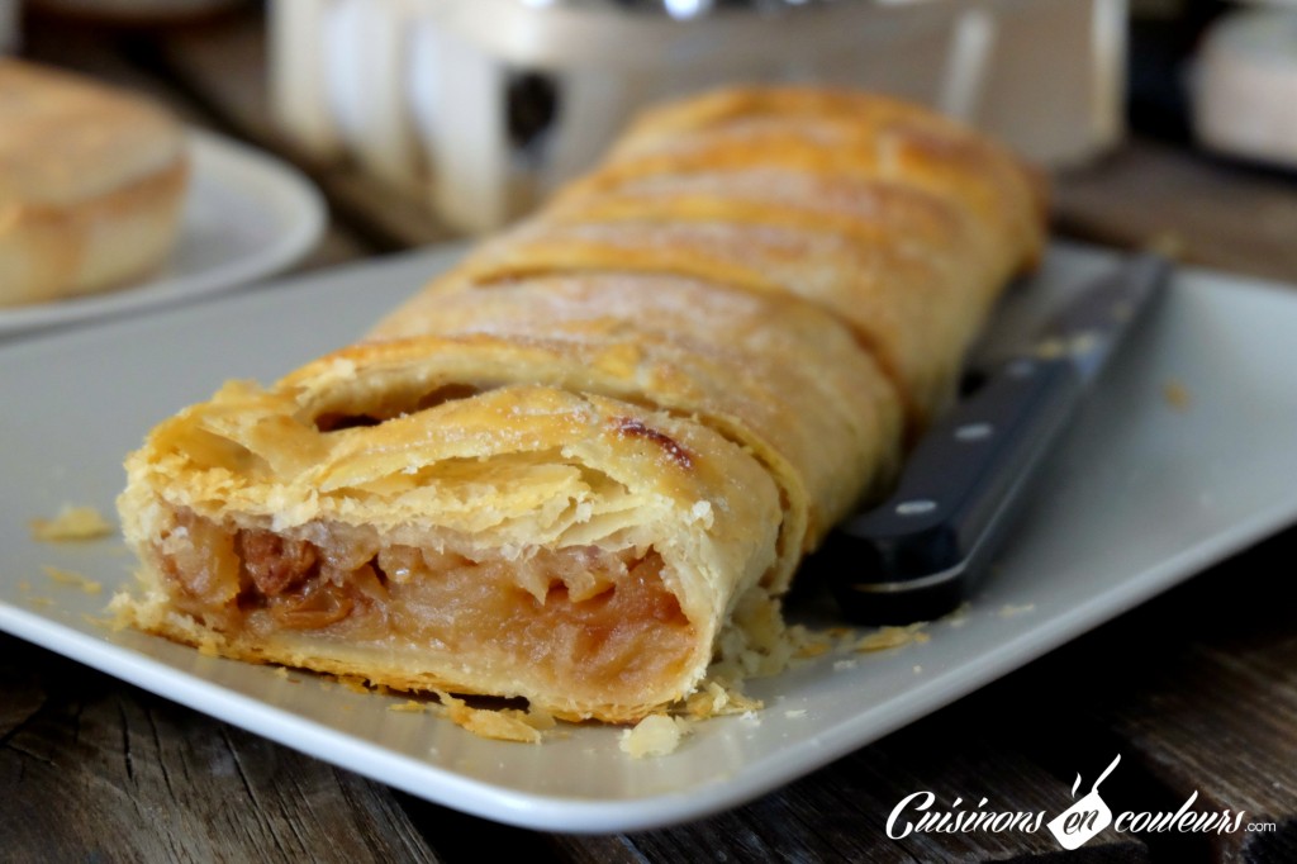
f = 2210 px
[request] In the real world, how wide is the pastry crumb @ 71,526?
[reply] 6 millimetres
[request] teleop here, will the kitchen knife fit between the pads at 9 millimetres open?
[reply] No
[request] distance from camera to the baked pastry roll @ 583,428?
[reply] 361 millimetres
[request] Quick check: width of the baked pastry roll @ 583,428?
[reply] 83 millimetres
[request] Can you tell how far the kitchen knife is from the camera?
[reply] 407 millimetres
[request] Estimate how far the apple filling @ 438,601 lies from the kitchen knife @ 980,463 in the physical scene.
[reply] 105 millimetres
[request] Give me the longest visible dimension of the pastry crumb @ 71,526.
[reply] 14 millimetres
